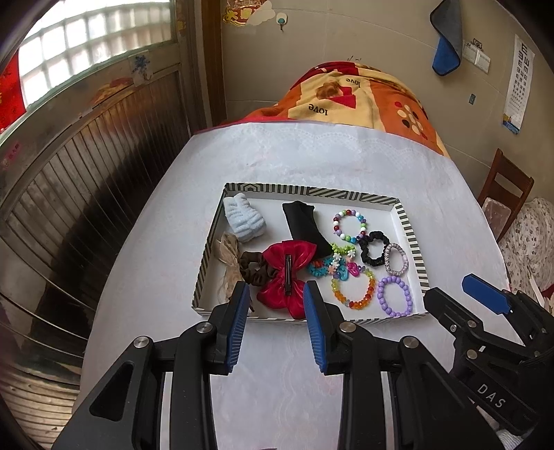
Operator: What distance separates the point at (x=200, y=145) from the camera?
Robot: 47.7 cm.
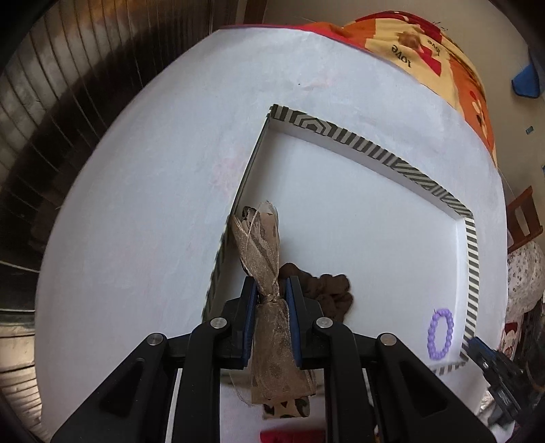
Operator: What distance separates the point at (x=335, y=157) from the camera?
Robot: 20.9 cm.
